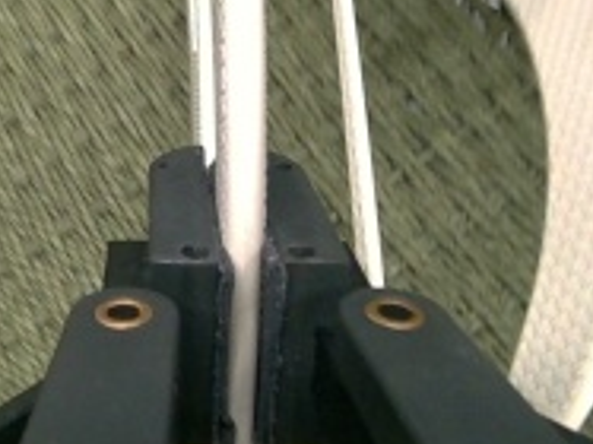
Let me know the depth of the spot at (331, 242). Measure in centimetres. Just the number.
8.7
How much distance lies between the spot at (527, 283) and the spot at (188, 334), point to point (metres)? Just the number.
0.154
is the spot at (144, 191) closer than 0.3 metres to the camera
yes
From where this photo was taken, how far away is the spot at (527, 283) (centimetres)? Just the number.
21.5
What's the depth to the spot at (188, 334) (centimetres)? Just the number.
8.2
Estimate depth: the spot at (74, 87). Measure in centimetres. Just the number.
24.7
